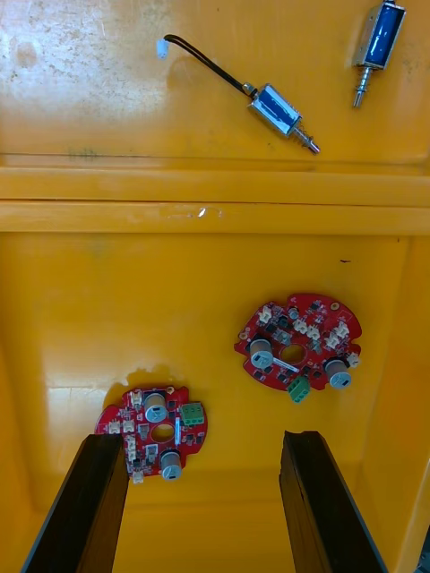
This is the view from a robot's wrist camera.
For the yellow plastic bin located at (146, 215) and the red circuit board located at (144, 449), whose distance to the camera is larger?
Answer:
It's the red circuit board.
